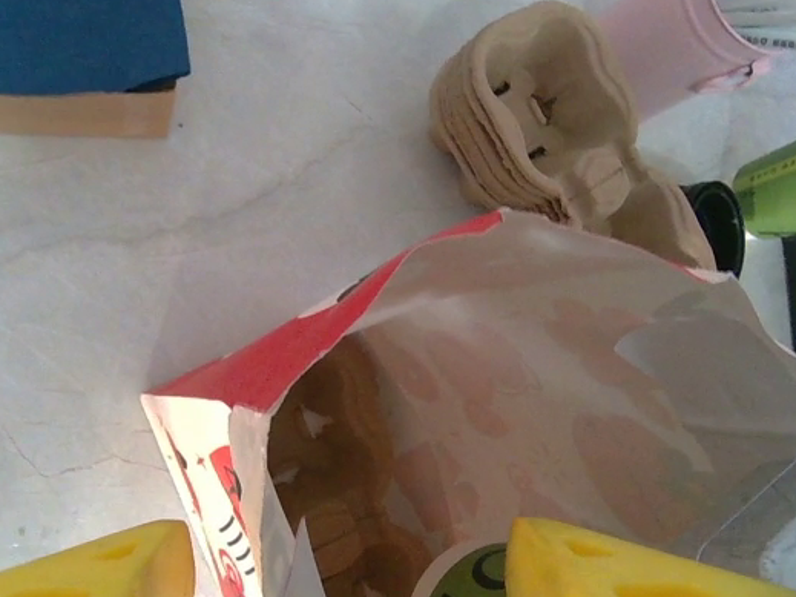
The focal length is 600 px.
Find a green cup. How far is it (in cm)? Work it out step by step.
Position in the image: (790, 191)
Opposite edges: (788, 145), (788, 235)
Apparent size = 235 - 145 = 90 px
True size ≈ 6.9 cm
Depth = focal length * true size / apparent size = 600 * 6.9 / 90 = 46.0 cm
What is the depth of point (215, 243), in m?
0.352
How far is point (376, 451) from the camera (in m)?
0.325
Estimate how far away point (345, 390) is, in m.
0.323
